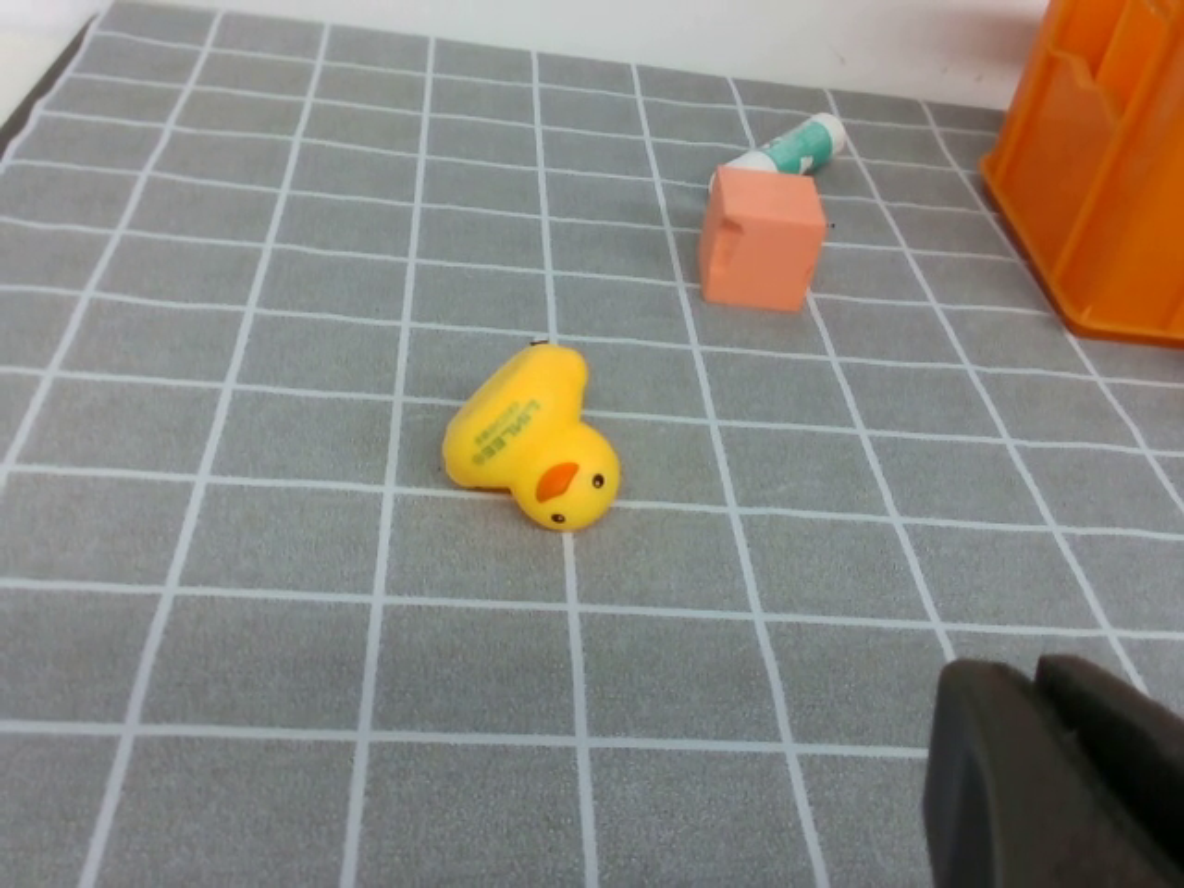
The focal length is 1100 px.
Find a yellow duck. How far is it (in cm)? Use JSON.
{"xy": [533, 446], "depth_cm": 29.7}
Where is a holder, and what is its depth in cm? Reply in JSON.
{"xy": [1110, 167], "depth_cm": 40.4}
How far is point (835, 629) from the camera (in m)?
0.294
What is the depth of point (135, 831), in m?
0.228
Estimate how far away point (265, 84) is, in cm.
50.1
